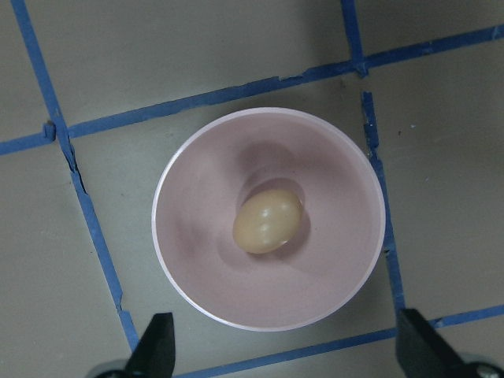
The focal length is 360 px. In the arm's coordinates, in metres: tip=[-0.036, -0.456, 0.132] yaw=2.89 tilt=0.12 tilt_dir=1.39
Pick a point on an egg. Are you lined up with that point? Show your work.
Egg: pixel (268, 220)
Going straight down, the gripper lands at: (270, 242)
Gap right in the image ≈ -0.001 m
Gap up in the image ≈ 0.015 m
Image right, in the arm's axes = (cos(yaw), sin(yaw)) = (cos(2.89), sin(2.89)) = (-0.969, 0.249)
Image up, in the arm's axes = (-sin(yaw), cos(yaw)) = (-0.249, -0.969)
Move = gap right · image right + gap up · image up = -0.001 · (-0.969, 0.249) + 0.015 · (-0.249, -0.969) = (-0.003, -0.015) m
Target = tip + move = (-0.036, -0.456) + (-0.003, -0.015) = (-0.039, -0.471) m
Length of the move = √((-0.003)² + (-0.015)²) = 0.015 m
Lined up (within 0.02 m)? 0.015 < 0.02, so yes
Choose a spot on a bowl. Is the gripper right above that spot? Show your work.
Bowl: pixel (250, 151)
Going straight down, the gripper lands at: (270, 242)
Gap right in the image ≈ -0.014 m
Gap up in the image ≈ 0.062 m
Image right, in the arm's axes = (cos(yaw), sin(yaw)) = (cos(2.89), sin(2.89)) = (-0.969, 0.249)
Image up, in the arm's axes = (-sin(yaw), cos(yaw)) = (-0.249, -0.969)
Move = gap right · image right + gap up · image up = -0.014 · (-0.969, 0.249) + 0.062 · (-0.249, -0.969) = (-0.002, -0.064) m
Target = tip + move = (-0.036, -0.456) + (-0.002, -0.064) = (-0.038, -0.520) m
Length of the move = √((-0.002)² + (-0.064)²) = 0.064 m
Lined up (within 0.02 m)? 0.064 ≥ 0.02, so no
